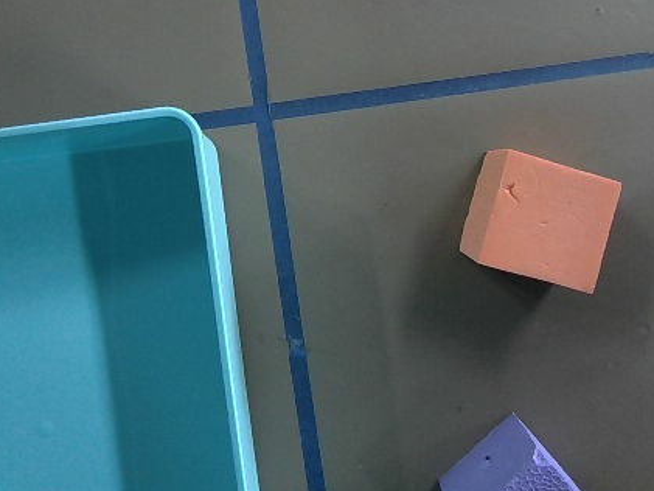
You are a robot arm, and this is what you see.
Turned upside down by a half turn, would the image show the purple cube at pixel (508,470) in its left half?
yes
Mirror this picture across its vertical midline: is the purple cube at pixel (508,470) now right or left of centre?
left
Which half of a mirrored copy of this photo contains the orange cube at pixel (539,216), right or left?
left
Suppose the wrist-camera picture is spun 180 degrees. Of the purple cube at pixel (508,470) or the orange cube at pixel (539,216), which ends up closer to the image's top?
the purple cube
